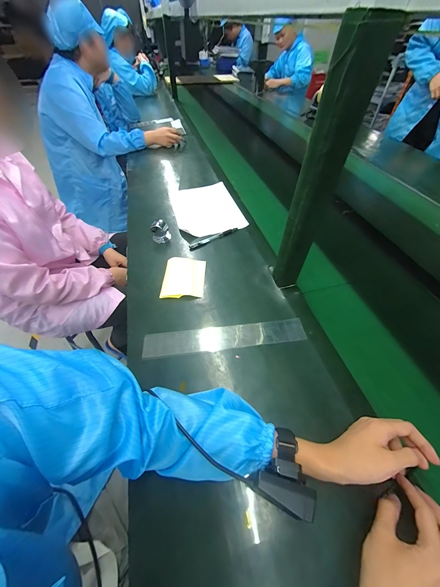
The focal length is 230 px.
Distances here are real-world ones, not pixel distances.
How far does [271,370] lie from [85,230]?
853 millimetres

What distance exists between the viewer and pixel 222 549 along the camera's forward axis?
29.8 centimetres

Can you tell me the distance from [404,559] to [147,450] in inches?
11.65

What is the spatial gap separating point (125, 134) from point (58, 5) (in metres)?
0.541

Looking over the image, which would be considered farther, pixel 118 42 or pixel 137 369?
pixel 118 42

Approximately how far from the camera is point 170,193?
2.788 ft

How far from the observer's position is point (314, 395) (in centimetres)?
38.5

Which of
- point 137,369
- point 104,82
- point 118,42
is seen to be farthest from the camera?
point 118,42

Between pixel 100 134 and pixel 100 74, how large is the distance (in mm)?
454

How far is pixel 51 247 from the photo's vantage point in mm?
686

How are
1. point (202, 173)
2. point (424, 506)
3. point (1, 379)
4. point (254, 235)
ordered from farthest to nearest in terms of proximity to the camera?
1. point (202, 173)
2. point (254, 235)
3. point (424, 506)
4. point (1, 379)

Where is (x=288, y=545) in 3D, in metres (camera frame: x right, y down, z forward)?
(0.091, 0.337, 0.304)

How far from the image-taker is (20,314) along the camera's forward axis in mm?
711

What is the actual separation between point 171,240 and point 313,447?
573 mm

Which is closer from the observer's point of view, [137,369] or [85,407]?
[85,407]

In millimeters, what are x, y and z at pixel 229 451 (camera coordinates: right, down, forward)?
(12, 197, 284)

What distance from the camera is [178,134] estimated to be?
112.6 cm

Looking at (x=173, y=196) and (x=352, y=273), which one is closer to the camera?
(x=352, y=273)

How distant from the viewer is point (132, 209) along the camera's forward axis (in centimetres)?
81.0

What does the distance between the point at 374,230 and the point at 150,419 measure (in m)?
0.771

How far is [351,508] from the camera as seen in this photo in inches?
11.64

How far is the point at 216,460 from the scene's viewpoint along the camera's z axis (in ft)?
0.930

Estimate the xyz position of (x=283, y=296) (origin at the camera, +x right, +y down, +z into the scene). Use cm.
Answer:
(14.6, 0.6, 52.0)
